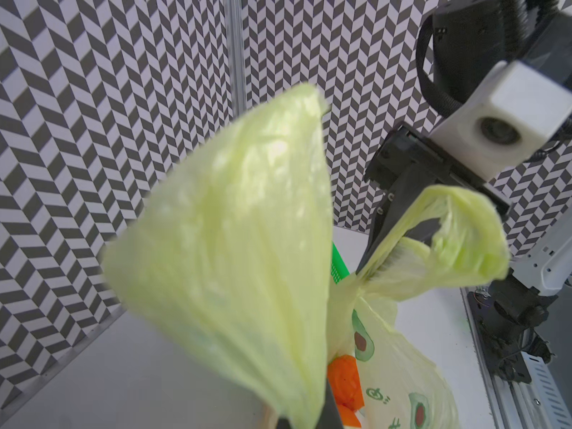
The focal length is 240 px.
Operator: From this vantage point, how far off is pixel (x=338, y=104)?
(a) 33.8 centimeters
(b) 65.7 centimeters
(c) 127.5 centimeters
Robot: (b)
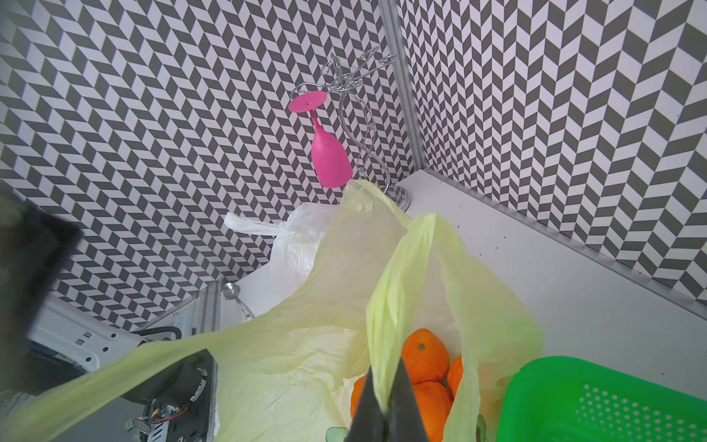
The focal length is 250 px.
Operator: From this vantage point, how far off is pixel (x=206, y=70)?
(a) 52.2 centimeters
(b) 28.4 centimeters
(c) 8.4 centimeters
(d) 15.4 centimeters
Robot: (a)
